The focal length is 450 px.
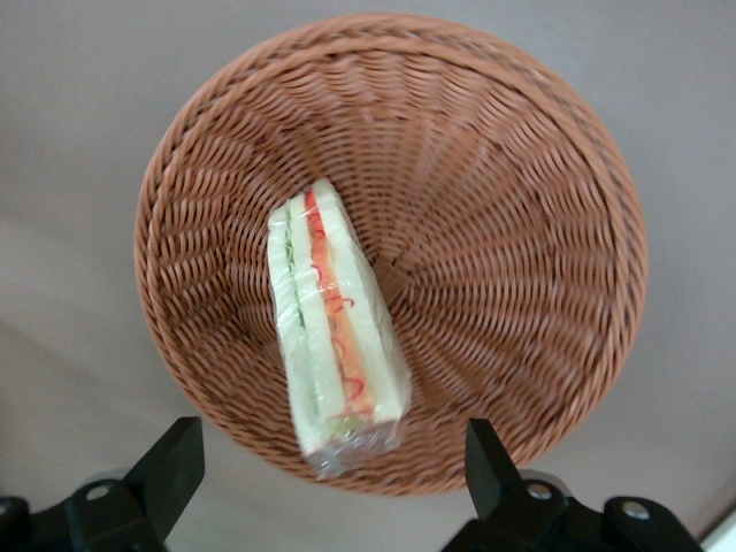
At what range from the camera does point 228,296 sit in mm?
319

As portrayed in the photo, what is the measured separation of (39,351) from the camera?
0.377m

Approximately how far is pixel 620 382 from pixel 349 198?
22.9 centimetres

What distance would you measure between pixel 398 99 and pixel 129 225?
0.213 meters

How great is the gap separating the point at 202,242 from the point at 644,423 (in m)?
0.338

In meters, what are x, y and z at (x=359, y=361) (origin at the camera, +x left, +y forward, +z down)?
(0.005, 0.207, 0.037)

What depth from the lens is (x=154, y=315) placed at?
0.281 m

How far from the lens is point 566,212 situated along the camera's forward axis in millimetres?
254

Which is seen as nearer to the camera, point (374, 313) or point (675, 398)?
point (374, 313)

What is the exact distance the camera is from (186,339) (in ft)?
0.967

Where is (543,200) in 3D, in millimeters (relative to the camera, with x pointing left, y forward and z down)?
(-102, 264, -48)

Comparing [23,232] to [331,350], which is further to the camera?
[23,232]

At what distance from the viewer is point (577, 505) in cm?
10.7

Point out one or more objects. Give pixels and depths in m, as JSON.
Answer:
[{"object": "sandwich", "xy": [335, 334], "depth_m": 0.216}, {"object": "basket", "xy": [495, 230], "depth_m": 0.277}]

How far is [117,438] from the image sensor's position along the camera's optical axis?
15.86 inches

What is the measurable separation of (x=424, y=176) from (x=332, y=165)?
5.7 centimetres

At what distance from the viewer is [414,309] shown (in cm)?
30.5

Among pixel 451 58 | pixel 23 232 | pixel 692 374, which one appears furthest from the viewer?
pixel 23 232
